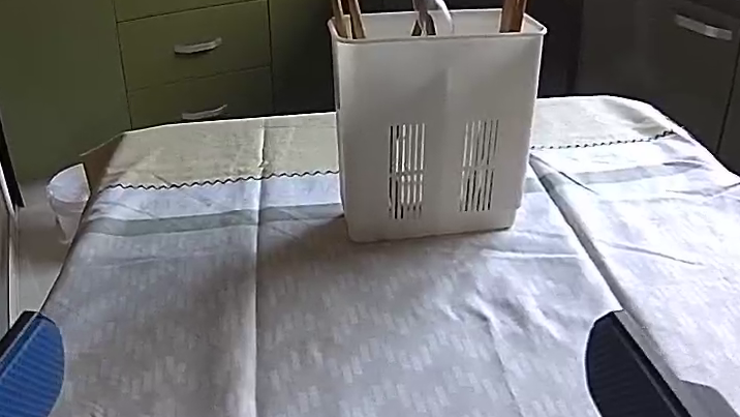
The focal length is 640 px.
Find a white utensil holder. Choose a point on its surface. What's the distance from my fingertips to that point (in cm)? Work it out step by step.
Where the fingertips would meet: pixel (322, 309), depth ≈ 13.1 cm
White utensil holder: pixel (435, 128), depth ≈ 42.5 cm
Forward = object depth - fingertip depth = 42.5 - 13.1 = 29.4 cm
Right of the fingertips ≈ 7.6 cm
Down from the fingertips ≈ -4.5 cm
Total distance = √(forward² + right² + down²) = √(29.4² + 7.6² + (-4.5)²) = 30.7 cm
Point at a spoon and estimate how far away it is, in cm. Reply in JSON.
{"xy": [430, 9], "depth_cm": 44.0}
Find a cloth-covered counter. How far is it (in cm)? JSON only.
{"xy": [433, 397], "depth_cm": 33.0}
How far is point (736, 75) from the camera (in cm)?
92.9
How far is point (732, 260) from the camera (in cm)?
41.1
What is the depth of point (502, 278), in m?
0.418
